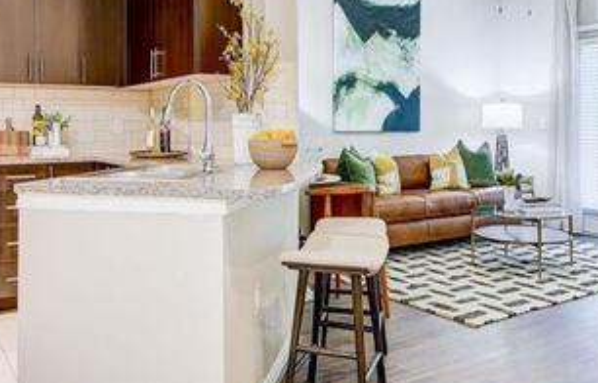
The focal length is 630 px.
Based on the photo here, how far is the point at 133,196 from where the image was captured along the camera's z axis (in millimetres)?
2139

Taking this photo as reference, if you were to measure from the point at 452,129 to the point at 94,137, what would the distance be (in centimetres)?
415

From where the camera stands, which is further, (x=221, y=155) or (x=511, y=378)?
(x=221, y=155)

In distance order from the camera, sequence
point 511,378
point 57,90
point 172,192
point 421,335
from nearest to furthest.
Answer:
1. point 172,192
2. point 511,378
3. point 421,335
4. point 57,90

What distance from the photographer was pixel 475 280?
481 centimetres

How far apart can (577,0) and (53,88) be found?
17.5ft

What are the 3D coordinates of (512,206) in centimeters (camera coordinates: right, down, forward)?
(211, 13, 623)

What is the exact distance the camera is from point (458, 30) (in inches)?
282

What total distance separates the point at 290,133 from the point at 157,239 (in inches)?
37.8

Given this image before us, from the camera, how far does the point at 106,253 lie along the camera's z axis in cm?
220

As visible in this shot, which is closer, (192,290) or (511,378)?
(192,290)

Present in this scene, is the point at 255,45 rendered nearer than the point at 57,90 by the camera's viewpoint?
Yes

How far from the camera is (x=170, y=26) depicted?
3.77 m

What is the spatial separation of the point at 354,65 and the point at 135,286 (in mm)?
4613

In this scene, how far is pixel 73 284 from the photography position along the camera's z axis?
7.36ft

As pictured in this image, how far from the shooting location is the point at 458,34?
7175 millimetres

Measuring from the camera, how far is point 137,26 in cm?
430

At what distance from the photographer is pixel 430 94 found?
6990 mm

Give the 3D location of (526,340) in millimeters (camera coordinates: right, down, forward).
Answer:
(1251, 809, 3551)

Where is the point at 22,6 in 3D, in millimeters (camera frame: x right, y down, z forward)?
(-1871, -1253, 4109)

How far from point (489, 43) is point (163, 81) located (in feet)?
15.9

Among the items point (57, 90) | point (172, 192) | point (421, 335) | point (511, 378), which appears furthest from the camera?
point (57, 90)

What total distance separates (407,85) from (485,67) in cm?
132
